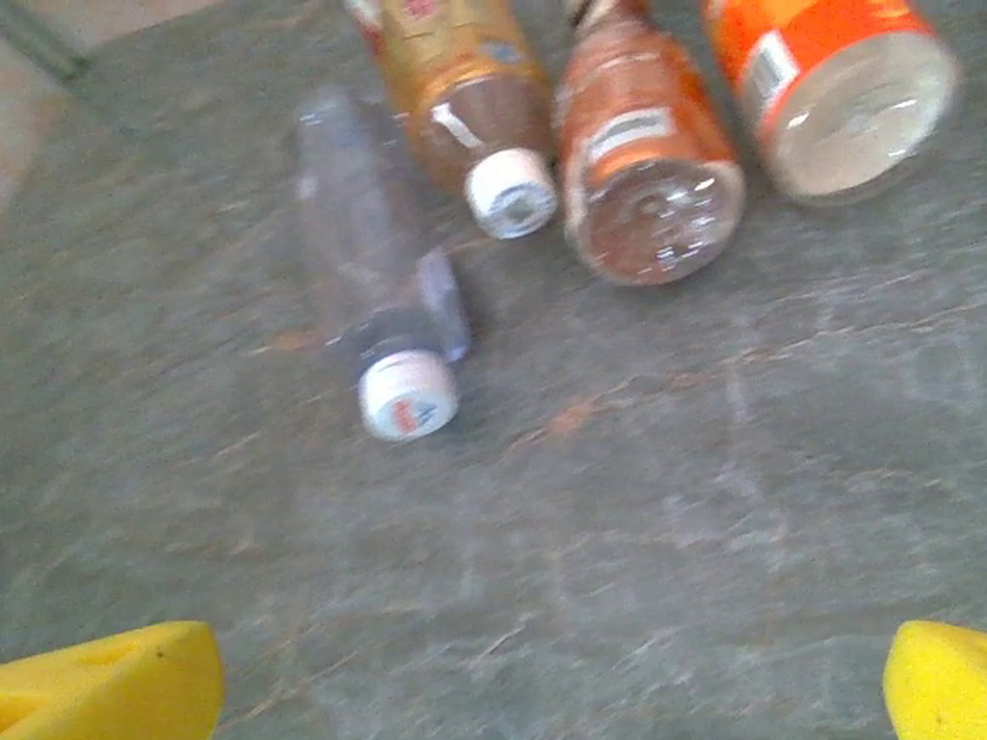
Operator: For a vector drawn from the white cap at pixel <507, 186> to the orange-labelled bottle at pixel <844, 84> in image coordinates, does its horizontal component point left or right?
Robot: Right
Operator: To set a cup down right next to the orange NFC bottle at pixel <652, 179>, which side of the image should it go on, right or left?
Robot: Right
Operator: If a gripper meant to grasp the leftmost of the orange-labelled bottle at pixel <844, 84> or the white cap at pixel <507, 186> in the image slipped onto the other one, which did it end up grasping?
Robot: The orange-labelled bottle
